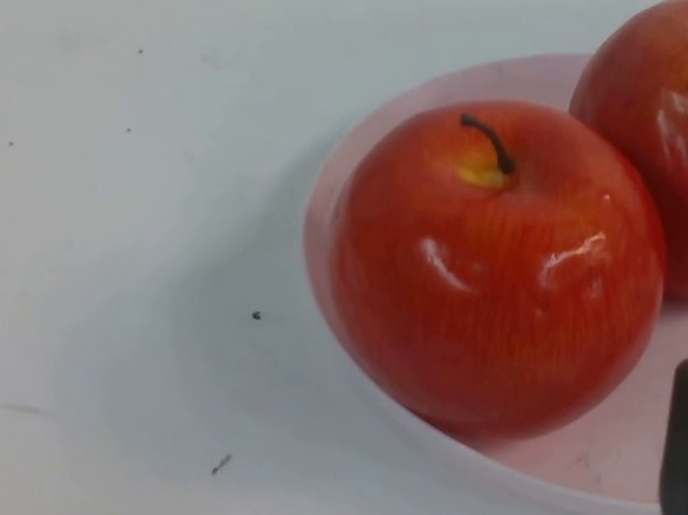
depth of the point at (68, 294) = 0.296 metres
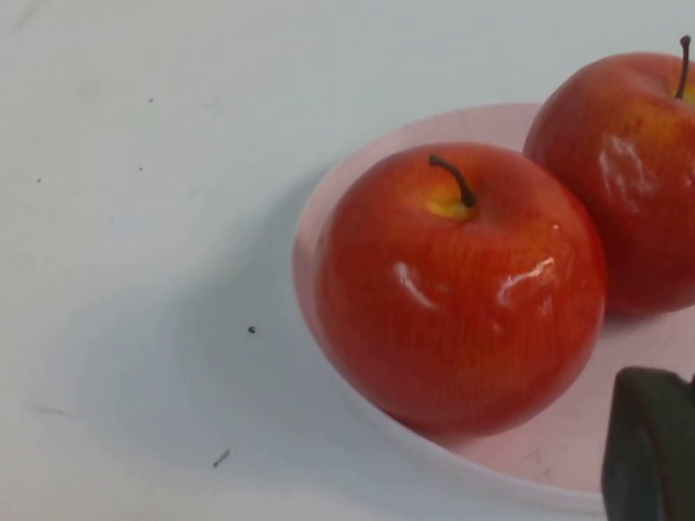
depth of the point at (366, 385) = 0.227 metres
